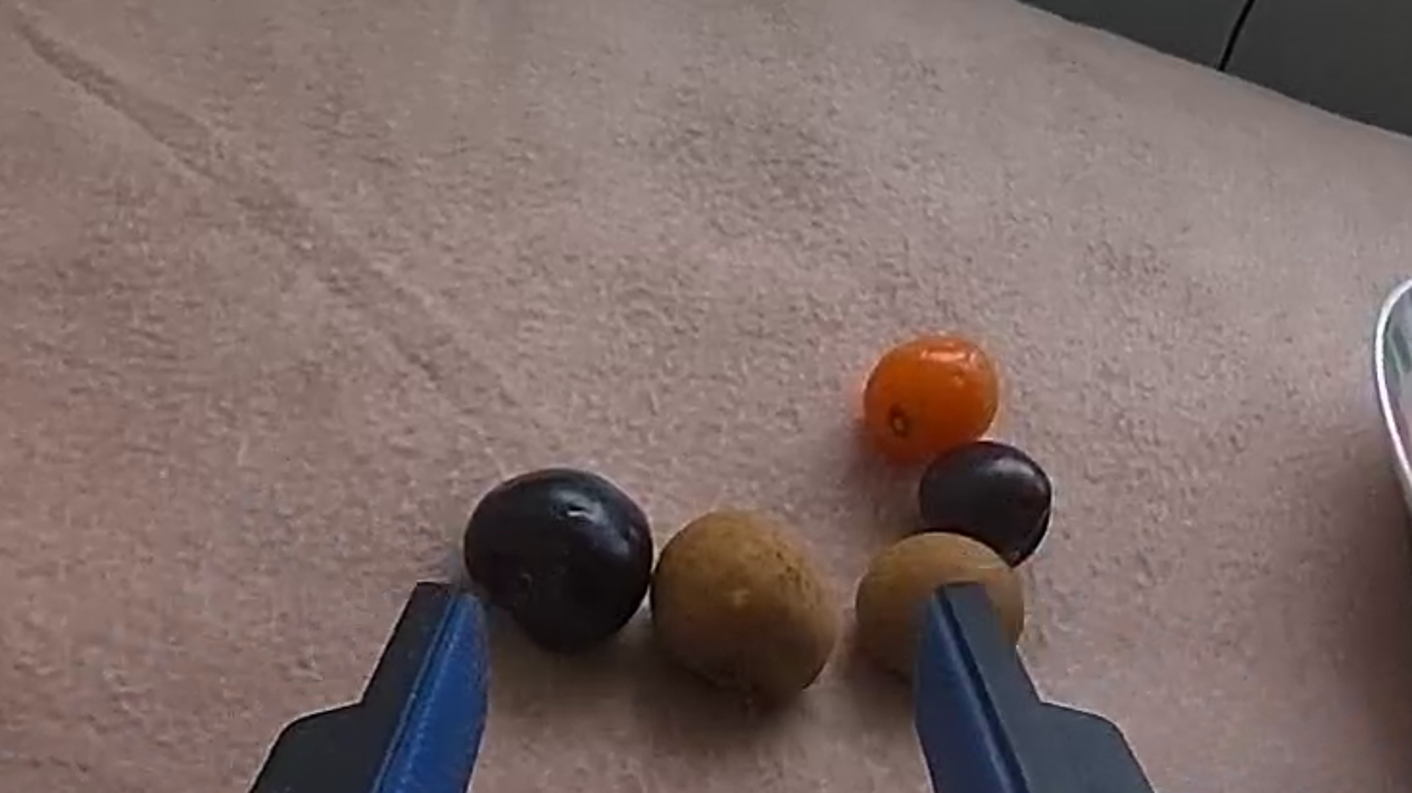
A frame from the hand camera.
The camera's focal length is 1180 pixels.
Question: How far does the brown fruit seen at [744, 603] sit from the dark plum seen at [556, 561] in meters? Digits only.
Answer: 0.028

Question: In the real world, how wide is the brown fruit seen at [744, 603] in meters? Digits only.
Answer: 0.030

Question: Farther one, the brown fruit seen at [744, 603] or the small mandarin seen at [932, 398]?
Answer: small mandarin

